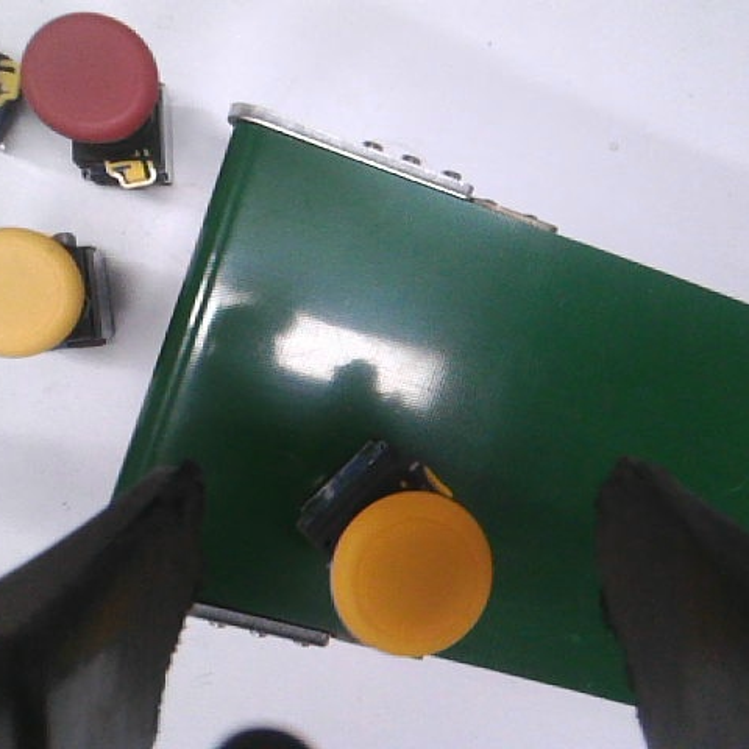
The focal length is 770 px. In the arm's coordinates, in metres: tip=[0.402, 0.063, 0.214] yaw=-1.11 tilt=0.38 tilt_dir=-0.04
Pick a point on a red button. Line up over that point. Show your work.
Red button: at (88, 69)
Spot straight below the gripper: (311, 433)
Gap right in the picture: about -0.069 m
Gap up in the picture: about 0.107 m
Picture right, in the arm's axes = (cos(yaw), sin(yaw)) = (cos(-1.11), sin(-1.11)) = (0.445, -0.896)
Picture up, in the arm's axes = (-sin(yaw), cos(yaw)) = (0.896, 0.445)
Move = gap right * picture right + gap up * picture up = -0.069 * (0.445, -0.896) + 0.107 * (0.896, 0.445) = (0.065, 0.109) m
Goal = tip + move = (0.402, 0.063) + (0.065, 0.109) = (0.467, 0.172) m
Distance to move = sqrt(0.065^2 + 0.109^2) = 0.127 m
Lined up before the move (within 0.02 m)? 0.127 >= 0.02, so no
